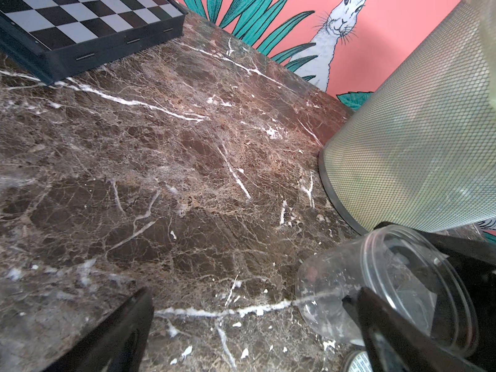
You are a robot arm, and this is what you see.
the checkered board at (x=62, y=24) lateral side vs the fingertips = left
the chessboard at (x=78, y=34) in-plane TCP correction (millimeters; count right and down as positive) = -198, -120
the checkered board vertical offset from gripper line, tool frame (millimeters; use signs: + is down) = -130
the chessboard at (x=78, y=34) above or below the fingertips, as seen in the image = above
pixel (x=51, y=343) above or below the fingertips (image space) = below
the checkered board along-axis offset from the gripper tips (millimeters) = 222
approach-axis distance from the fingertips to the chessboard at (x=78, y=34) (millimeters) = 221
